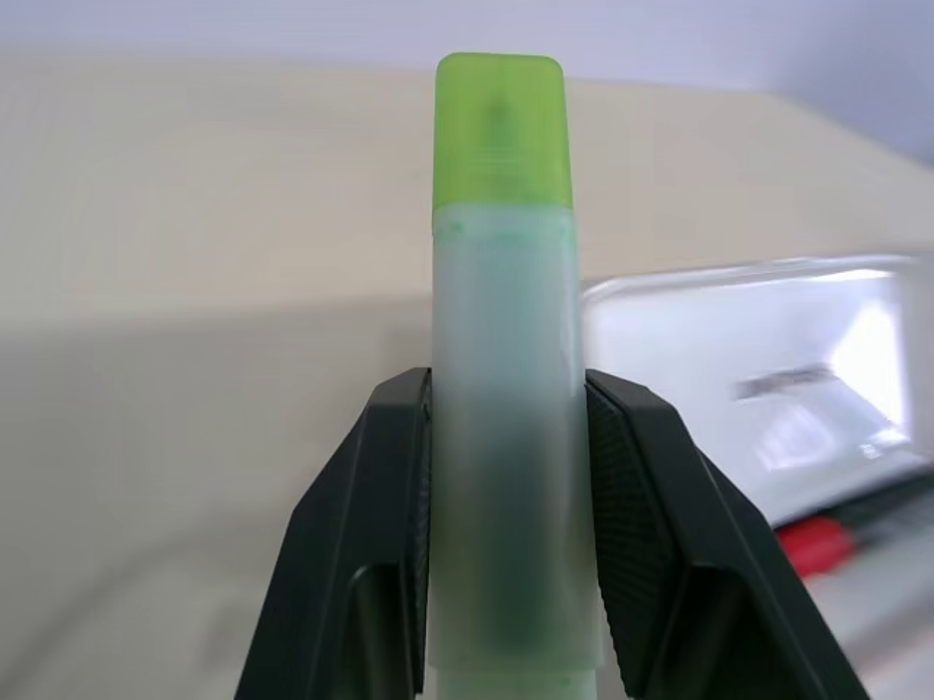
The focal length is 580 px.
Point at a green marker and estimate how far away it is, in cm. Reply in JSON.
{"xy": [514, 565], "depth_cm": 8.2}
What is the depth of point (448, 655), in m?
0.08
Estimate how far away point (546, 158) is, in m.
0.10
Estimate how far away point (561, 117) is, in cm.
10.2
